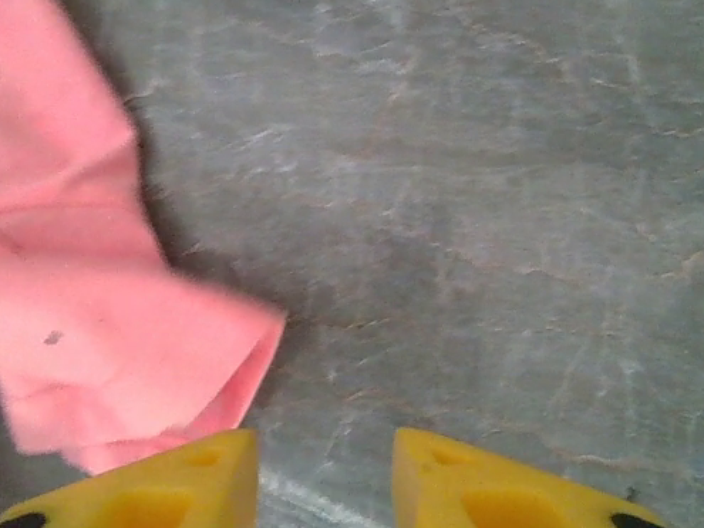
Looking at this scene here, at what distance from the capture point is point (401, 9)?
0.595 feet

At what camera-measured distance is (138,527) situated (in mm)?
73

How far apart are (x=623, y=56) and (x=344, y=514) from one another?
176mm

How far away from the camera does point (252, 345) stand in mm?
167

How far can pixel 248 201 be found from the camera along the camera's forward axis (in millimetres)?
190

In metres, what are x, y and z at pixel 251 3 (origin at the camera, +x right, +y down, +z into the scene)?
(-0.035, -0.089, 0.186)

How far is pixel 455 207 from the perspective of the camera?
18.4 centimetres

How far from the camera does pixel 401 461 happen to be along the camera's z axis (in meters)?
0.09

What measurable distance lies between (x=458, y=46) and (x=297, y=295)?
98mm

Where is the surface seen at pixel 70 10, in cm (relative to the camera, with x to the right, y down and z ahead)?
(-10.2, -9.1, 19.1)

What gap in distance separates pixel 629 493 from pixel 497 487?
0.14m

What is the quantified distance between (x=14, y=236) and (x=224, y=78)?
0.285 feet

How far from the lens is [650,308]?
0.18 metres

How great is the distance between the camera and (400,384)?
18.9 cm

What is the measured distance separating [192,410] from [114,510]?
0.10 meters

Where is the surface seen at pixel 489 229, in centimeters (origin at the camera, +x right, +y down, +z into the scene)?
(4.5, -1.1, 18.3)

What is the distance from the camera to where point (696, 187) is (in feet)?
0.58

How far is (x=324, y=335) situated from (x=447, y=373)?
0.04 metres
